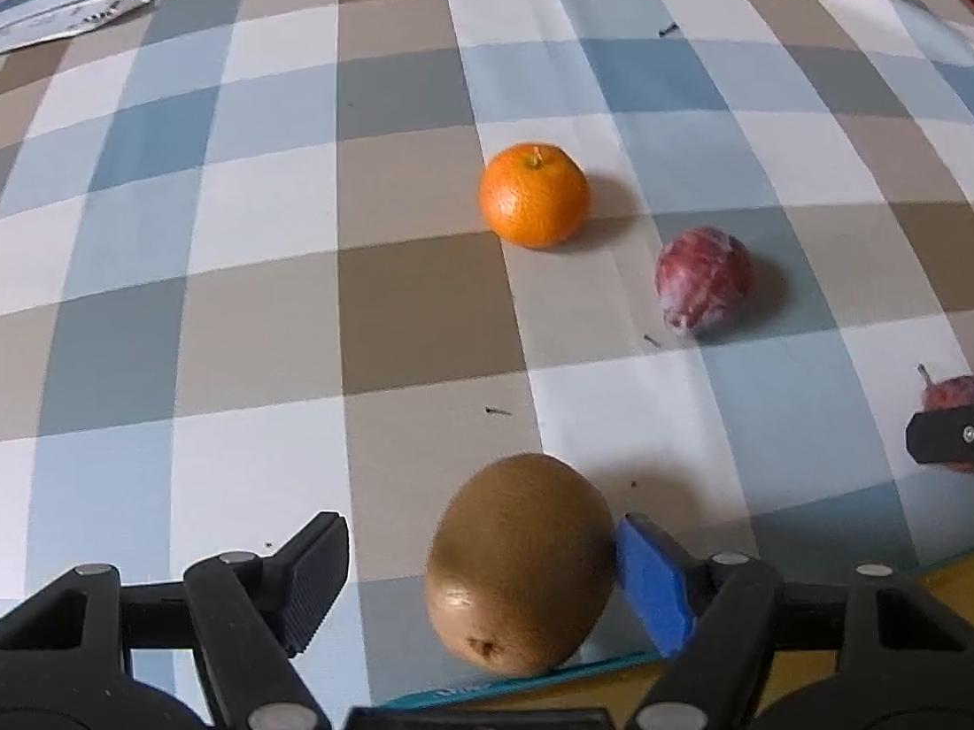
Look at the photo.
### If a banner gradually covered the image from the bottom up, which of the orange at [531, 185] or the kiwi would be hidden first?
[A] the kiwi
[B] the orange
[A]

### Trimming the picture from its right side, which would disappear sooner: the plum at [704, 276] or the kiwi?
[A] the plum
[B] the kiwi
[A]

### If a cord tied at the lens exactly reached the orange at [531, 185], would it be too short for the kiwi?
[A] no
[B] yes
[A]

### Were the wrist camera rolled upside down about its lens axis, would the kiwi show up to the right or left of the plum?
[A] right
[B] left
[A]

### If the only one of the kiwi and the orange at [531, 185] left unmoved is the one nearest the lens, is the kiwi left unmoved?
[A] no
[B] yes
[B]

